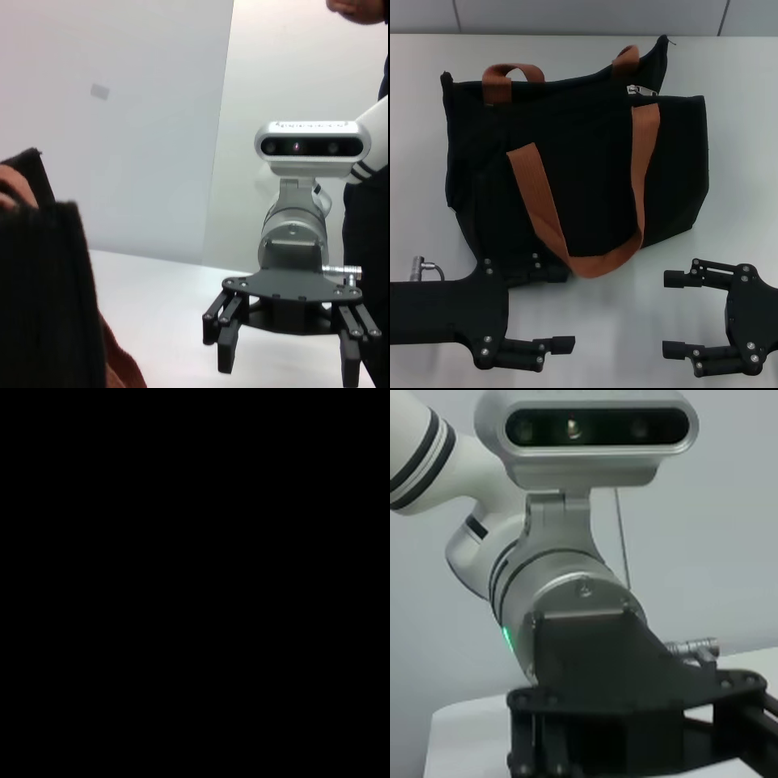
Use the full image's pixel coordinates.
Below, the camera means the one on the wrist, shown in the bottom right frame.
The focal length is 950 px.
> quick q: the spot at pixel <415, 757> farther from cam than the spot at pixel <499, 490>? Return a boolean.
true
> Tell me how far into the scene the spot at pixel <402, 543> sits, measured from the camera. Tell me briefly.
Depth: 83.7 cm.
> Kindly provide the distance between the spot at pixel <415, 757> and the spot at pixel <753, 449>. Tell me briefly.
Roughly 41.3 cm in a straight line.
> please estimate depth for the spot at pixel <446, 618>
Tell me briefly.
Approximately 85.2 cm.
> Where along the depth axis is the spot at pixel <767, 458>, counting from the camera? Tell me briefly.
Roughly 85.2 cm.
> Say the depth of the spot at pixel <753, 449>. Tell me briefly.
About 84.9 cm.
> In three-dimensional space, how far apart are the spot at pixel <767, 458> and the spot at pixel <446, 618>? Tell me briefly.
Around 32.1 cm, point to point.
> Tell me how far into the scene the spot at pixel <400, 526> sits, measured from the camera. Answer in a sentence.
It's roughly 83.4 cm from the lens.
